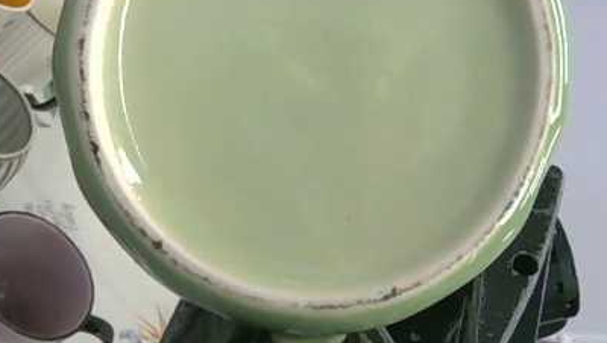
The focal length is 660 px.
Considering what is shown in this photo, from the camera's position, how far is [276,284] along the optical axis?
0.317 feet

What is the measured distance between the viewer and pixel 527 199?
0.314 ft

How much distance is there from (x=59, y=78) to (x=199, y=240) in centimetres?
3.1

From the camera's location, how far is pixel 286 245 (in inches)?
3.78

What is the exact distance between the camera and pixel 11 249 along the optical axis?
0.441m

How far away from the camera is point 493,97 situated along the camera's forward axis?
0.095 metres

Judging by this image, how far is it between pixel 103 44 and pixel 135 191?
21mm

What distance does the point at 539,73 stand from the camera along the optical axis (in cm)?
9.5

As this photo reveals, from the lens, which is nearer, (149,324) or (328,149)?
(328,149)

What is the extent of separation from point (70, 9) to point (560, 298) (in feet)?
0.853

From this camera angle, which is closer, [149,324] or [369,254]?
[369,254]

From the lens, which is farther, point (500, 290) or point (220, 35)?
point (500, 290)

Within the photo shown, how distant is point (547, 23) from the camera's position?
0.095m

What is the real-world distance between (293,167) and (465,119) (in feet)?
0.084

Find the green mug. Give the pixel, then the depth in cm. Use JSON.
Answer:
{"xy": [317, 88], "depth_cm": 9.4}

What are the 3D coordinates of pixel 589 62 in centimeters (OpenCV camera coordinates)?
(29.3, -11.0, 67.2)

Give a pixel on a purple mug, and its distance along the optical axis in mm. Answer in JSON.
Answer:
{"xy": [6, 293], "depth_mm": 462}

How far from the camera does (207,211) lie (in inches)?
3.79

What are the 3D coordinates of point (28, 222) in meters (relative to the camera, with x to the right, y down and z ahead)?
(-0.179, 0.034, 0.430)
